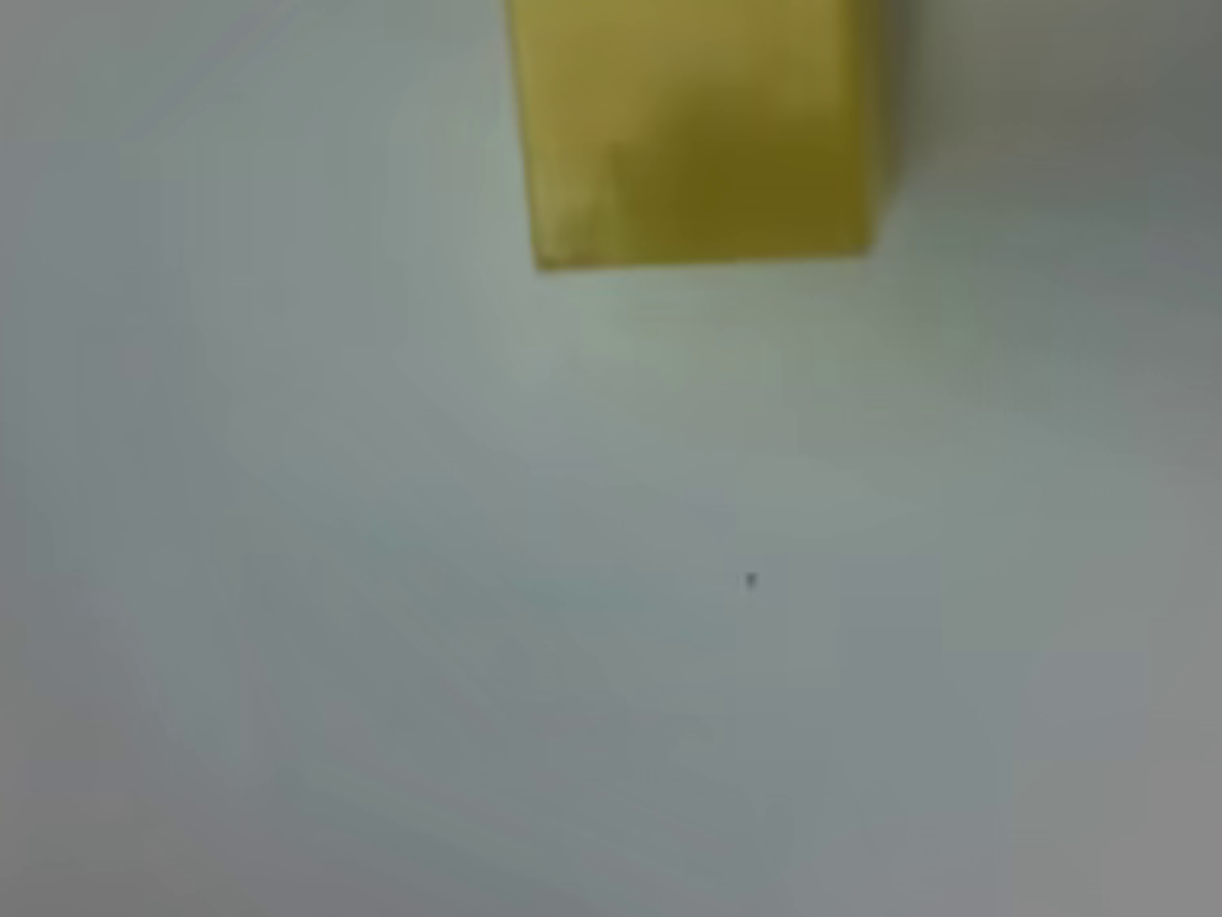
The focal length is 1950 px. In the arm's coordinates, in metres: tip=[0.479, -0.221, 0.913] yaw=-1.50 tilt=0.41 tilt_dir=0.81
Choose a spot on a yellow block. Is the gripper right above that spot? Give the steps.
Yellow block: pixel (696, 88)
Spot straight below the gripper: (840, 394)
Gap right in the image ≈ -0.014 m
Gap up in the image ≈ 0.044 m
Image right, in the arm's axes = (cos(yaw), sin(yaw)) = (cos(-1.50), sin(-1.50)) = (0.071, -0.997)
Image up, in the arm's axes = (-sin(yaw), cos(yaw)) = (0.997, 0.071)
Move = gap right · image right + gap up · image up = -0.014 · (0.071, -0.997) + 0.044 · (0.997, 0.071) = (0.043, 0.017) m
Goal = tip + move = (0.479, -0.221) + (0.043, 0.017) = (0.522, -0.204) m
Distance to move = √(0.043² + 0.017²) = 0.046 m
Lined up (within 0.02 m)? 0.046 ≥ 0.02, so no
